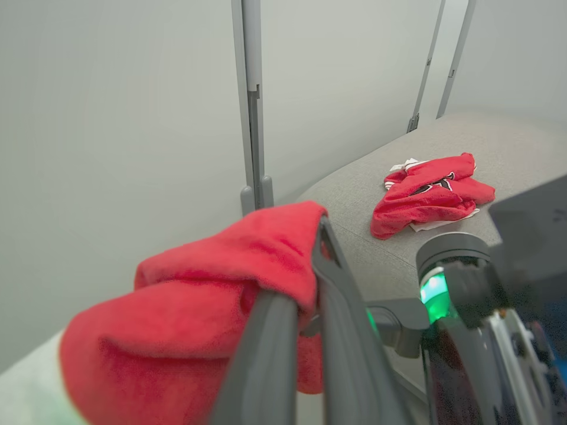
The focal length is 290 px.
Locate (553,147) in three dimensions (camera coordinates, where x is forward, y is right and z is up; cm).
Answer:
(73.1, 77.7, 18.6)

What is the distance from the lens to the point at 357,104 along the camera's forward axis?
3.406 ft

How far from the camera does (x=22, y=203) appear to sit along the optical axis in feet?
1.522

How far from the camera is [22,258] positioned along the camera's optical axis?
1.624 feet

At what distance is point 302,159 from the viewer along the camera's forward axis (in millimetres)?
946

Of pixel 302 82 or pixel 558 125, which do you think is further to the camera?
pixel 558 125

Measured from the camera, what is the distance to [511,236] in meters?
0.060

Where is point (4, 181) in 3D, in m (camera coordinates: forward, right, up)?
(0.437, -0.402, 0.045)

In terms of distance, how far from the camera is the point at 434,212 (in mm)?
424

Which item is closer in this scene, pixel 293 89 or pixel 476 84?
pixel 293 89

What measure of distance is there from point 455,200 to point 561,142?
70.4 centimetres

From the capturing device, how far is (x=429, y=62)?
131.1 centimetres

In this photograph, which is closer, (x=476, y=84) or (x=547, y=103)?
(x=547, y=103)

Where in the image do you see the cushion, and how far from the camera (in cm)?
[363,183], 58.5 cm

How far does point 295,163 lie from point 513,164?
0.596 metres

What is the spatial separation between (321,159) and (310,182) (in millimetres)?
93

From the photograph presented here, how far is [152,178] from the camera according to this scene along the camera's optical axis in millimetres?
602

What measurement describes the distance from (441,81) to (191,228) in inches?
52.41
